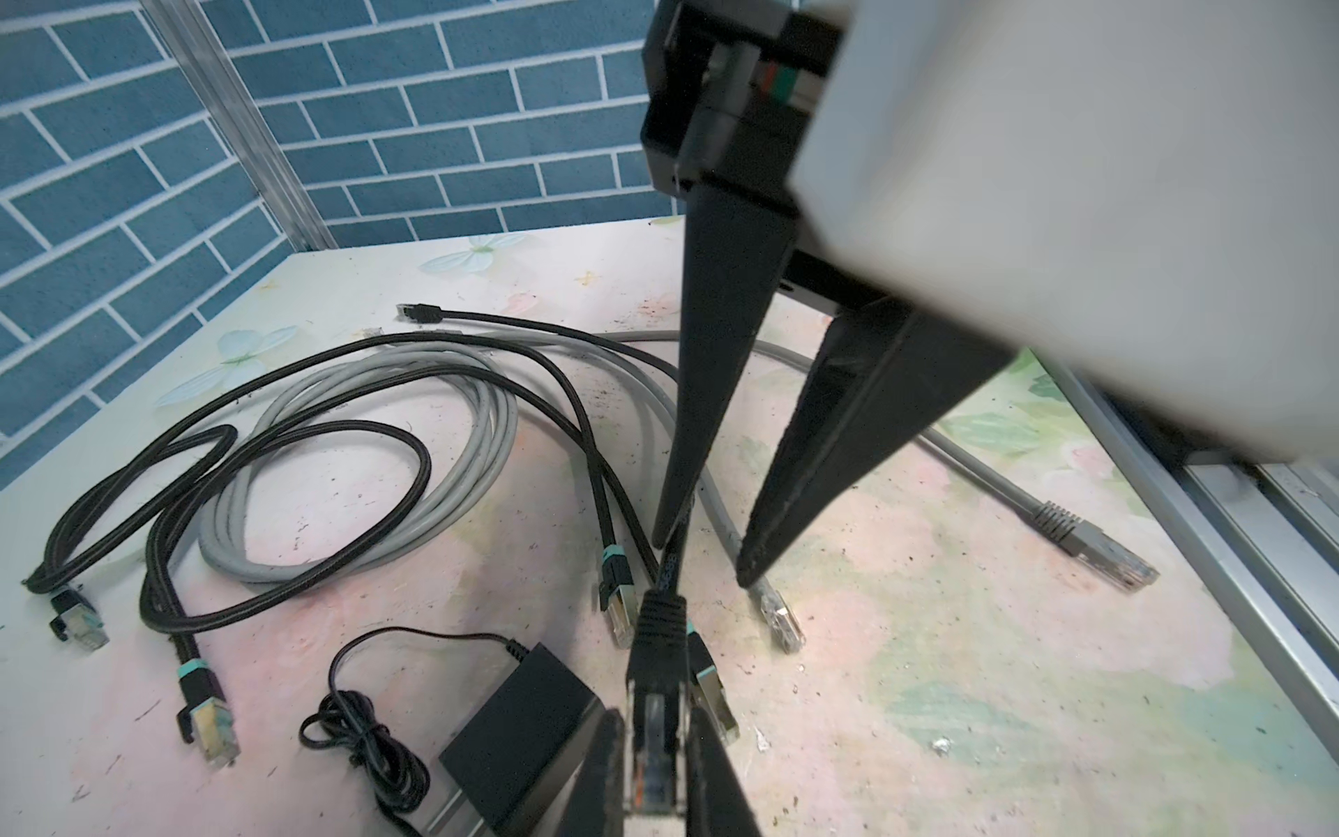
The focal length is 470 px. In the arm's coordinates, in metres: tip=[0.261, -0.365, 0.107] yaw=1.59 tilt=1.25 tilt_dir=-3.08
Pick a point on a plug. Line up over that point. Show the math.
Plug: at (654, 754)
Spot straight below the gripper: (647, 729)
Gap right in the picture: about 0.002 m
Gap up in the picture: about -0.006 m
Picture right, in the arm's axes = (cos(yaw), sin(yaw)) = (cos(1.59), sin(1.59)) = (-0.019, 1.000)
Picture up, in the arm's axes = (-sin(yaw), cos(yaw)) = (-1.000, -0.019)
Move = gap right * picture right + gap up * picture up = 0.002 * (-0.019, 1.000) + (-0.006) * (-1.000, -0.019) = (0.006, 0.002) m
Target = tip + move = (0.261, -0.365) + (0.006, 0.002) = (0.267, -0.363) m
Length of the move = sqrt(0.006^2 + 0.002^2) = 0.006 m
Lined up before moving (within 0.02 m)? 0.006 < 0.02, so yes
